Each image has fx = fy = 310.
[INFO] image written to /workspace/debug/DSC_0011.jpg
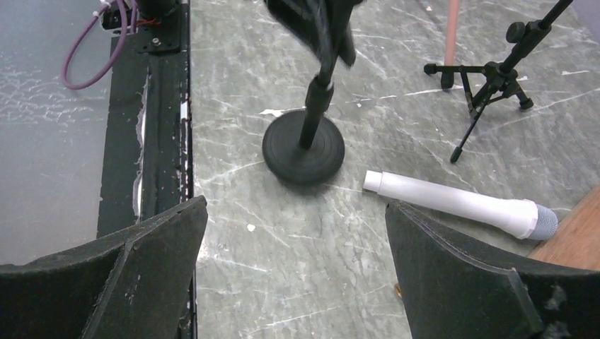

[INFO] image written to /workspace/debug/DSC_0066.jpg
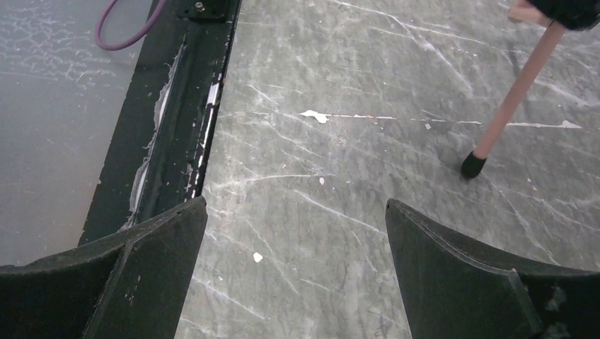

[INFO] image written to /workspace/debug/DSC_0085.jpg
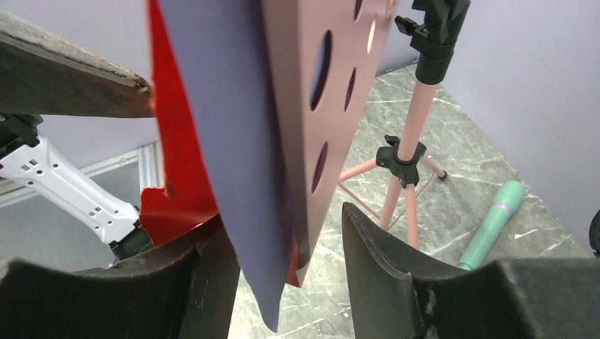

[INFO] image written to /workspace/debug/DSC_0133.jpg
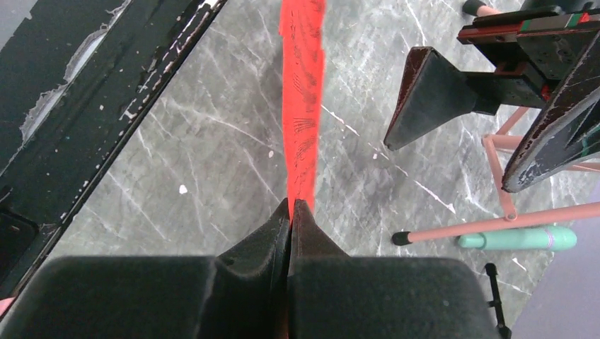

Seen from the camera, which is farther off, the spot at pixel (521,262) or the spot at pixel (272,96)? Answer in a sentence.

It would be the spot at pixel (521,262).

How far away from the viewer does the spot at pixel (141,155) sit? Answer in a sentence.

It's 12.6 inches away.

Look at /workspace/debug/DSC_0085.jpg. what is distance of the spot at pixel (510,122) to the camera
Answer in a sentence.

That's 24.8 inches.

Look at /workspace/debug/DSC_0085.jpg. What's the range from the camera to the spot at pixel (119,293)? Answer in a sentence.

It's 1.9 inches away.

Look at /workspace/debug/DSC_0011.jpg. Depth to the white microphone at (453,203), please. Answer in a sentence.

Its depth is about 15.0 inches.

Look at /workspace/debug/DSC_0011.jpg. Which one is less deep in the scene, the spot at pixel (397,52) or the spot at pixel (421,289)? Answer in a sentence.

The nearer one is the spot at pixel (421,289).

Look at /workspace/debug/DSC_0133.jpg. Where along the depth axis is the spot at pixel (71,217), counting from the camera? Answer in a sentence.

The spot at pixel (71,217) sits about 12.1 inches away.

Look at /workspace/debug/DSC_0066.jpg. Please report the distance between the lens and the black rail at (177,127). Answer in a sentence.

The camera is 14.7 inches from the black rail at (177,127).

